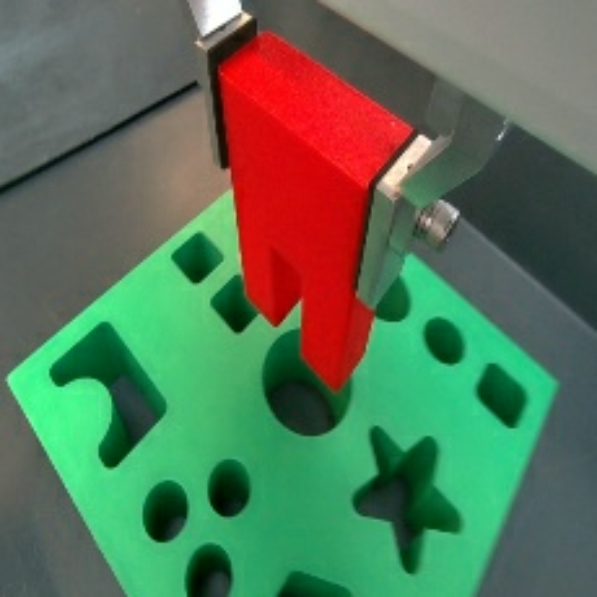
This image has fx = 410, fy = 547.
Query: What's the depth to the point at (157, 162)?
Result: ~14.7 inches
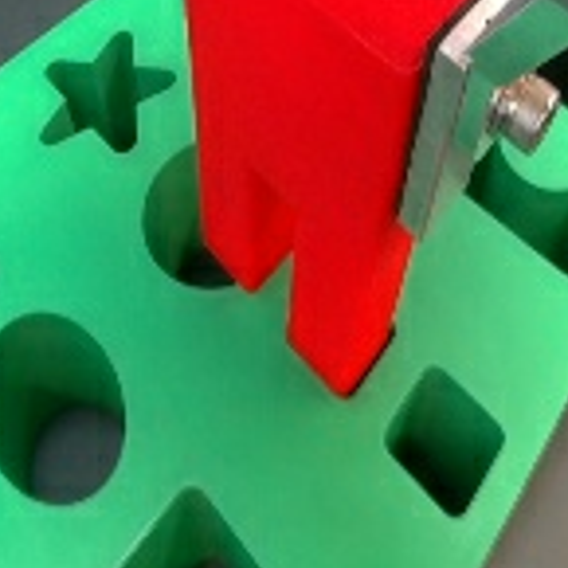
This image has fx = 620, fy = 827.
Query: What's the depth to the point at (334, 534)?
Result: ~6.8 inches
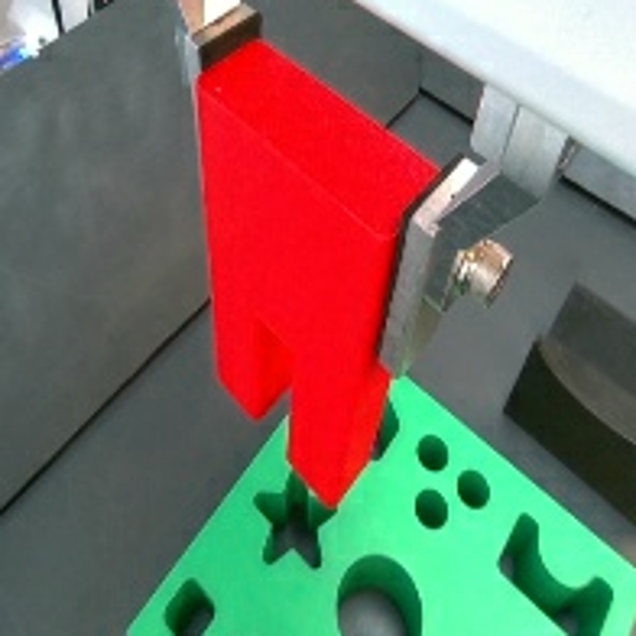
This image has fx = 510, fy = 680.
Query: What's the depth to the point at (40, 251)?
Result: ~15.4 inches
